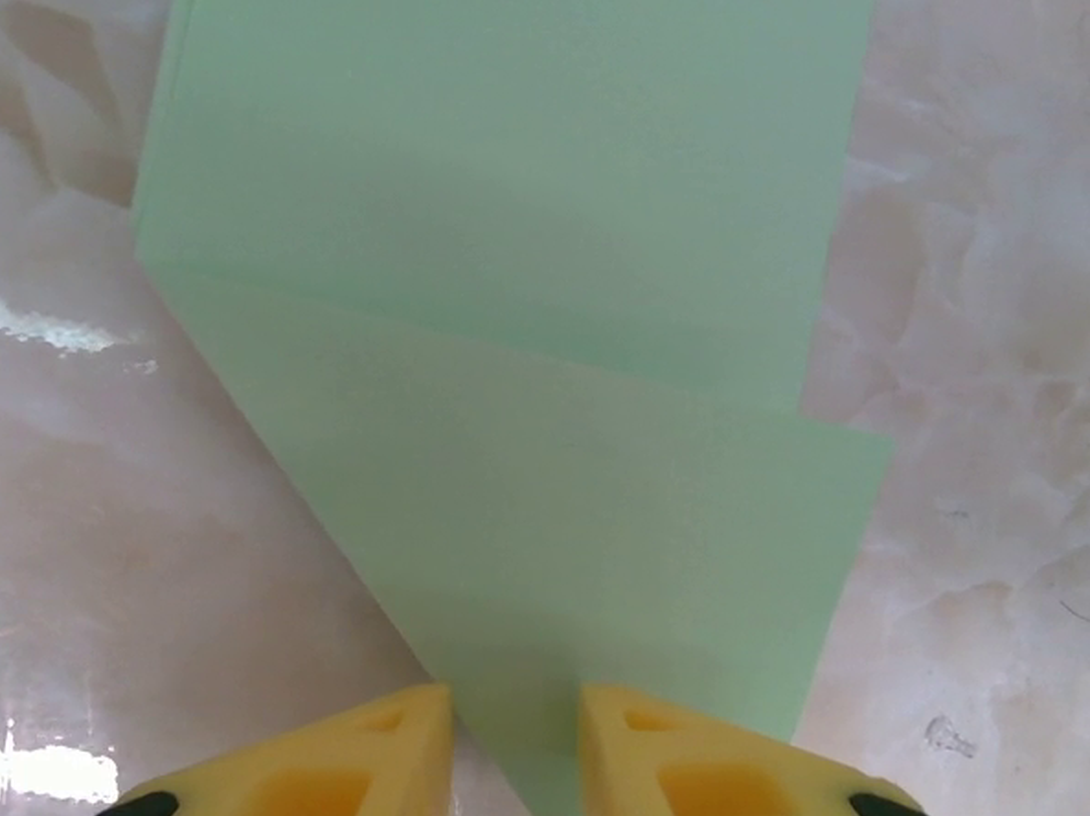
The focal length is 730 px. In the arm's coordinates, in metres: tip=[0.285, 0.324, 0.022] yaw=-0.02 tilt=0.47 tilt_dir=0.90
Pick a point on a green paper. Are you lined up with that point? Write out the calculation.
Green paper: at (576, 179)
Spot straight below the gripper: (498, 689)
Gap right in the picture ≈ 0.011 m
Gap up in the picture ≈ 0.070 m
Picture right, in the arm's axes = (cos(yaw), sin(yaw)) = (cos(-0.02), sin(-0.02)) = (1.000, -0.020)
Picture up, in the arm's axes = (-sin(yaw), cos(yaw)) = (0.020, 1.000)
Move = gap right × picture right + gap up × picture up = 0.011 × (1.000, -0.020) + 0.070 × (0.020, 1.000) = (0.012, 0.070) m
Goal = tip + move = (0.285, 0.324) + (0.012, 0.070) = (0.297, 0.394) m
Distance to move = √(0.012² + 0.070²) = 0.071 m
Lined up (within 0.02 m)? 0.071 ≥ 0.02, so no
